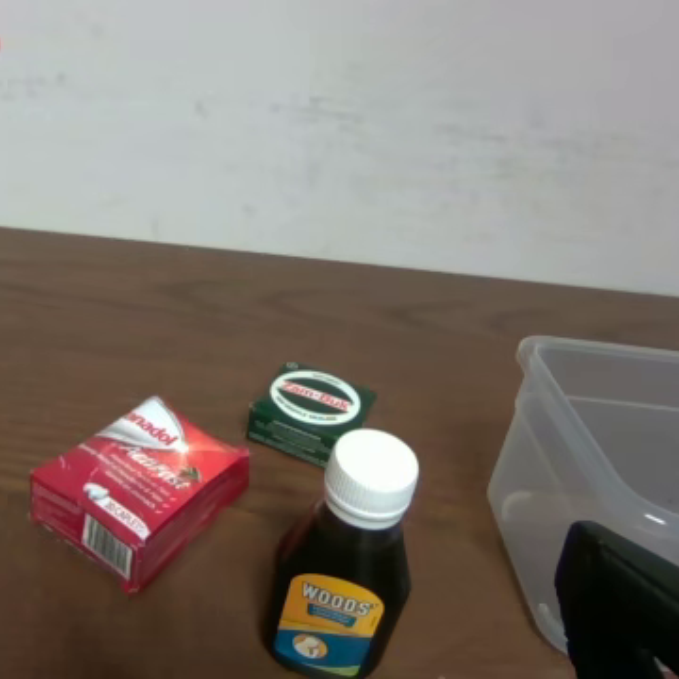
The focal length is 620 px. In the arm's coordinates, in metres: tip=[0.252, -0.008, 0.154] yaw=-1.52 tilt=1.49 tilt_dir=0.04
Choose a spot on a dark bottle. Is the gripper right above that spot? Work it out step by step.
Dark bottle: at (338, 593)
Spot straight below the gripper: below the picture
Error right in the picture ~ 0.046 m
Error up in the picture ~ 0.080 m
Picture right, in the arm's axes = (cos(yaw), sin(yaw)) = (cos(-1.52), sin(-1.52)) = (0.051, -0.999)
Picture up, in the arm's axes = (-sin(yaw), cos(yaw)) = (0.999, 0.051)
Move = error right * picture right + error up * picture up = 0.046 * (0.051, -0.999) + 0.080 * (0.999, 0.051) = (0.082, -0.042) m
New position = tip + move = (0.252, -0.008) + (0.082, -0.042) = (0.334, -0.050) m
Length of the move = sqrt(0.082**2 + (-0.042)**2) = 0.092 m
Lined up (within 0.02 m)? 0.092 >= 0.02, so no
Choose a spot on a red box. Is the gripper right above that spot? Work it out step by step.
Red box: at (129, 493)
Spot straight below the gripper: below the picture
Error right in the picture ~ -0.039 m
Error up in the picture ~ 0.141 m
Picture right, in the arm's axes = (cos(yaw), sin(yaw)) = (cos(-1.52), sin(-1.52)) = (0.051, -0.999)
Picture up, in the arm's axes = (-sin(yaw), cos(yaw)) = (0.999, 0.051)
Move = error right * picture right + error up * picture up = -0.039 * (0.051, -0.999) + 0.141 * (0.999, 0.051) = (0.139, 0.046) m
New position = tip + move = (0.252, -0.008) + (0.139, 0.046) = (0.391, 0.038) m
Length of the move = sqrt(0.139**2 + 0.046**2) = 0.146 m
Lined up (within 0.02 m)? 0.146 >= 0.02, so no
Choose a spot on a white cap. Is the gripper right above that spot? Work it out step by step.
White cap: at (372, 470)
Spot straight below the gripper: below the picture
Error right in the picture ~ 0.048 m
Error up in the picture ~ 0.089 m
Picture right, in the arm's axes = (cos(yaw), sin(yaw)) = (cos(-1.52), sin(-1.52)) = (0.051, -0.999)
Picture up, in the arm's axes = (-sin(yaw), cos(yaw)) = (0.999, 0.051)
Move = error right * picture right + error up * picture up = 0.048 * (0.051, -0.999) + 0.089 * (0.999, 0.051) = (0.091, -0.043) m
New position = tip + move = (0.252, -0.008) + (0.091, -0.043) = (0.343, -0.051) m
Length of the move = sqrt(0.091**2 + (-0.043)**2) = 0.101 m
Lined up (within 0.02 m)? 0.101 >= 0.02, so no
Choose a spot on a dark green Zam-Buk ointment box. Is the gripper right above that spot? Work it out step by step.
Dark green Zam-Buk ointment box: at (314, 406)
Spot straight below the gripper: below the picture
Error right in the picture ~ 0.056 m
Error up in the picture ~ 0.234 m
Picture right, in the arm's axes = (cos(yaw), sin(yaw)) = (cos(-1.52), sin(-1.52)) = (0.051, -0.999)
Picture up, in the arm's axes = (-sin(yaw), cos(yaw)) = (0.999, 0.051)
Move = error right * picture right + error up * picture up = 0.056 * (0.051, -0.999) + 0.234 * (0.999, 0.051) = (0.237, -0.044) m
New position = tip + move = (0.252, -0.008) + (0.237, -0.044) = (0.489, -0.052) m
Length of the move = sqrt(0.237**2 + (-0.044)**2) = 0.241 m
Lined up (within 0.02 m)? 0.241 >= 0.02, so no
